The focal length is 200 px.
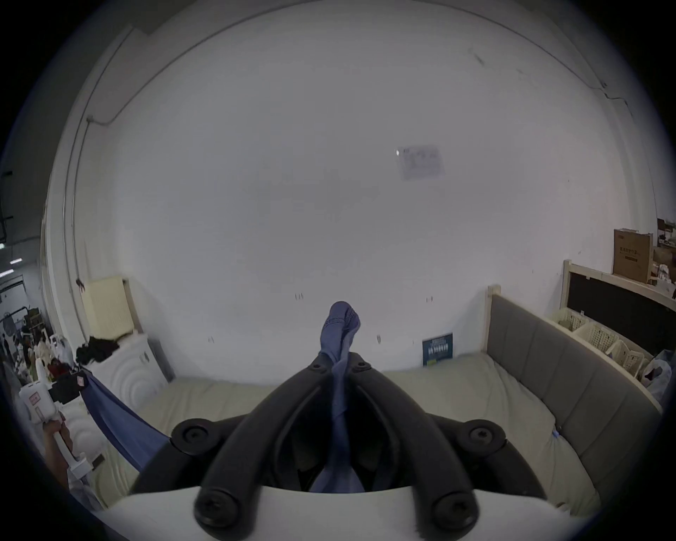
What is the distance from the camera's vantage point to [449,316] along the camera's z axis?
899 mm

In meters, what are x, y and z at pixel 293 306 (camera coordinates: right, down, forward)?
(-0.214, 0.174, 0.936)

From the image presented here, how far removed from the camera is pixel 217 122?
791 millimetres

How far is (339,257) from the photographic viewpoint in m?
0.89

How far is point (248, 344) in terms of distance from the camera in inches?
38.74

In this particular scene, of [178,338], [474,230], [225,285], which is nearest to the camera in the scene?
[474,230]

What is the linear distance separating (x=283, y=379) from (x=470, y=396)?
936mm

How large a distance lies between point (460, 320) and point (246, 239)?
45.61 inches

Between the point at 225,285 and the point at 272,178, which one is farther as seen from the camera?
the point at 225,285

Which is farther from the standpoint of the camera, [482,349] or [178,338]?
[178,338]

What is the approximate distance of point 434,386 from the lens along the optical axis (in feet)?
2.39

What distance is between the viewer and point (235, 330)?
982 mm

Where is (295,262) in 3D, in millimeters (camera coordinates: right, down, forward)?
(-197, -38, 902)

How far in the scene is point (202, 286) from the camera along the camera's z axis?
95.9 centimetres

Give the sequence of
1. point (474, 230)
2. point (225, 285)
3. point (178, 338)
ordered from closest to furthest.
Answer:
1. point (474, 230)
2. point (225, 285)
3. point (178, 338)

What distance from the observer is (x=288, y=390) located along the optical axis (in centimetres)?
7.1

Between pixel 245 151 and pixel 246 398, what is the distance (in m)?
1.28

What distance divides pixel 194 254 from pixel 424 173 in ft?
4.15

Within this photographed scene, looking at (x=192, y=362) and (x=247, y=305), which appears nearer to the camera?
(x=247, y=305)

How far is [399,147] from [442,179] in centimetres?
25.2

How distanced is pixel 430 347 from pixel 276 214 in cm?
101.9

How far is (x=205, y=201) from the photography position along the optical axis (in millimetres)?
877

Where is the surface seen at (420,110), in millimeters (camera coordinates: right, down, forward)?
(413, -800, 730)
